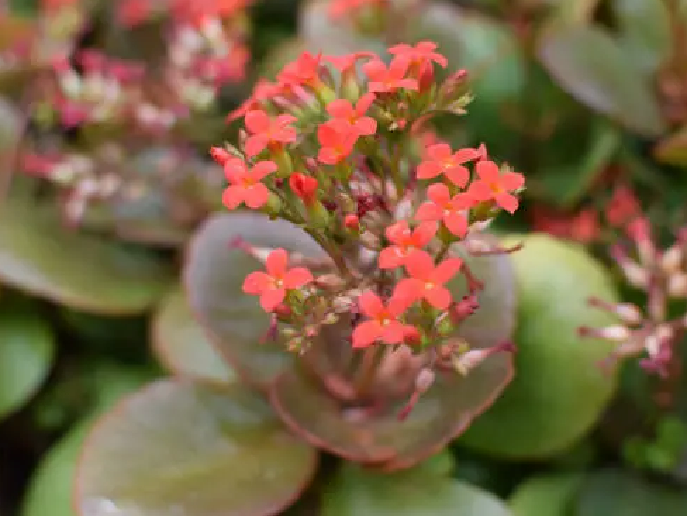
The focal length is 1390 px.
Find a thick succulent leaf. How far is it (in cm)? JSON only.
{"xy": [385, 425], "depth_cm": 34.8}
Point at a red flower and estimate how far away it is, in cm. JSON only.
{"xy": [276, 279], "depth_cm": 29.7}
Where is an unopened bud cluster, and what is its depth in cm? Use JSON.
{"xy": [663, 291], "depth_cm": 35.8}
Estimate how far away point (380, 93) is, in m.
0.31
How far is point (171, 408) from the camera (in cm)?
35.5
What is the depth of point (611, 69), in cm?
41.2
